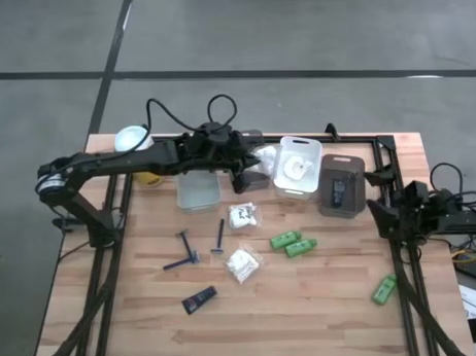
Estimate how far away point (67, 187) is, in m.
0.67
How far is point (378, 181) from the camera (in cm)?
81.1
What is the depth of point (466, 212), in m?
0.85
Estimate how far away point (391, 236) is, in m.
0.75
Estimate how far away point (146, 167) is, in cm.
72.7
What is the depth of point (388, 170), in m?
0.81
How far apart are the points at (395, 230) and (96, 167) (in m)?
0.66
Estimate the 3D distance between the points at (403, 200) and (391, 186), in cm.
4.6
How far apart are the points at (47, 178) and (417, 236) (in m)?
0.92
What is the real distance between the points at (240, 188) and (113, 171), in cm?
29.3
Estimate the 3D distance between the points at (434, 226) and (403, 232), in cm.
14.4
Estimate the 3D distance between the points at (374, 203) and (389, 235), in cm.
8.5
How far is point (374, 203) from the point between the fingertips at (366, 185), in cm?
4.7
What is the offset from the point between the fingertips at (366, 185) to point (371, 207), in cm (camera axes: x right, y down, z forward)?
0.8, 4.9, -1.1
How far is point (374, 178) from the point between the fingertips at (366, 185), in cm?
5.4
